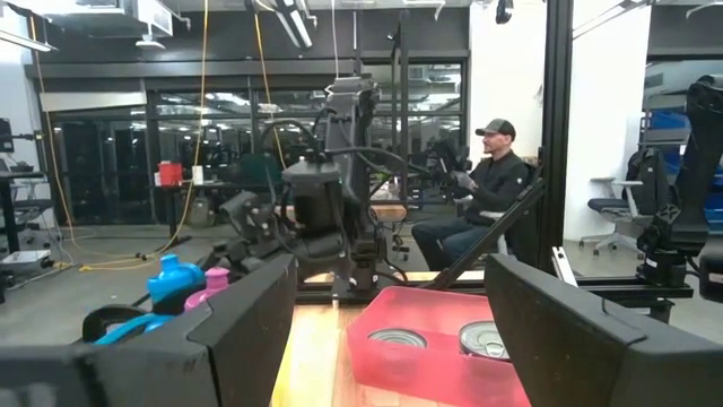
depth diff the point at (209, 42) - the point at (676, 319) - 74 inches
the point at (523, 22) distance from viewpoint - 158 inches
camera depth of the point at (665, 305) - 28 inches
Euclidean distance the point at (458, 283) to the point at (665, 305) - 16 inches
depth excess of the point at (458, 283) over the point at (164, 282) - 16 inches
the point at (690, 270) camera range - 28 inches
